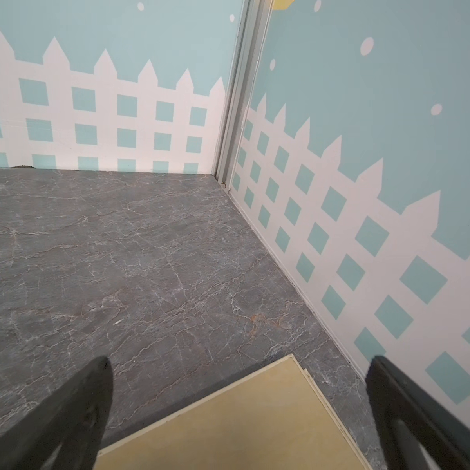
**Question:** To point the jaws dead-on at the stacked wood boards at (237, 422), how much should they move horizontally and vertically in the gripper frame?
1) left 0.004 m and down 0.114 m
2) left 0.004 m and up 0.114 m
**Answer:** 1) left 0.004 m and down 0.114 m

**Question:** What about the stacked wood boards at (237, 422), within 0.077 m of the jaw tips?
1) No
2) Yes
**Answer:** 1) No

